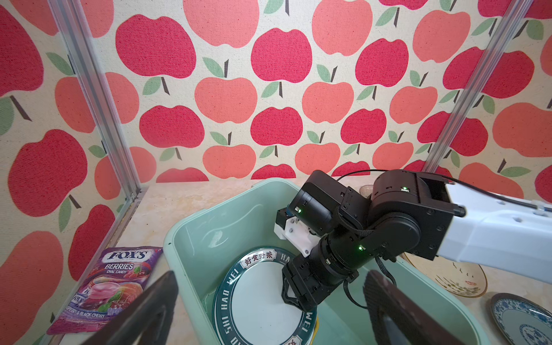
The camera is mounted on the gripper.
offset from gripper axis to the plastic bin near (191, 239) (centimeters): left: 12.9, down: 15.1
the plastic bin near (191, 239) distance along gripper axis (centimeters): 17.6
